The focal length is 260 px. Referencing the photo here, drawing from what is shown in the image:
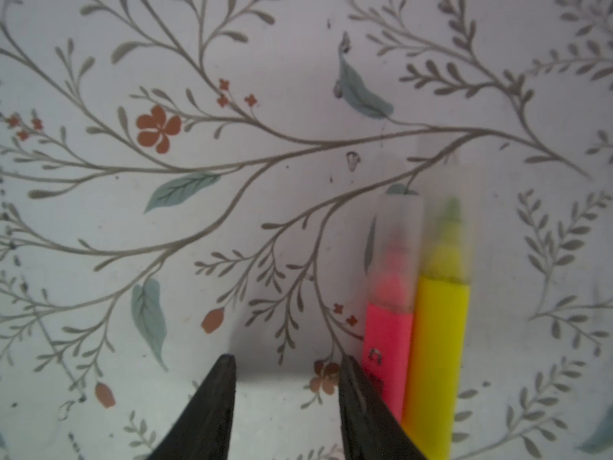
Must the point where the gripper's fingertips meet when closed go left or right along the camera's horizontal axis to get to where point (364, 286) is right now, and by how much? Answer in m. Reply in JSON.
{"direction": "right", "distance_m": 0.030}

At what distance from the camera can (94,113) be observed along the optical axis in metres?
0.086

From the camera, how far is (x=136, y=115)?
8.7 centimetres

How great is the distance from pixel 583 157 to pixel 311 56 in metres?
0.105

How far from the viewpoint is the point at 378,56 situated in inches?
3.65

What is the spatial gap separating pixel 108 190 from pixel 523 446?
18.4 cm

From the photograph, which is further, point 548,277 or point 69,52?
point 548,277

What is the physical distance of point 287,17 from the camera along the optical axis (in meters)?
0.089

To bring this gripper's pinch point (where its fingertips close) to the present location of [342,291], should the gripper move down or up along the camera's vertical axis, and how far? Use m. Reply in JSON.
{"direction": "up", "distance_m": 0.027}

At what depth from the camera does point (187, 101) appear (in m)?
0.088

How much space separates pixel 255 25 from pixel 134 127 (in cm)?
5.5

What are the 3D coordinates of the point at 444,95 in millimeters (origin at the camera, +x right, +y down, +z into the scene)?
(49, -46, 96)

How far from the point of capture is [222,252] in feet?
0.307

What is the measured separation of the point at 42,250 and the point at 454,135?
0.157 metres

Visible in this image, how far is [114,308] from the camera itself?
0.302 ft

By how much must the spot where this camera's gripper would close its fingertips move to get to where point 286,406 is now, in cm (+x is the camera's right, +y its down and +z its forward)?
(0.0, 1.6, 0.6)

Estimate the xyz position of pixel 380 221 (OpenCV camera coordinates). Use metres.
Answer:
(0.027, -0.003, 0.098)

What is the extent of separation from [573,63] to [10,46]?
201 millimetres

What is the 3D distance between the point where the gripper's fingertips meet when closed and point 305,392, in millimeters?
14

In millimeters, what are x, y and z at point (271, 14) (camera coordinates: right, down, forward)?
(-13, -71, 88)

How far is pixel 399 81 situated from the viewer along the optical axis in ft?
0.308

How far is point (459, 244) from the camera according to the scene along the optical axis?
9.9 centimetres

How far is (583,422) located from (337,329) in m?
0.103
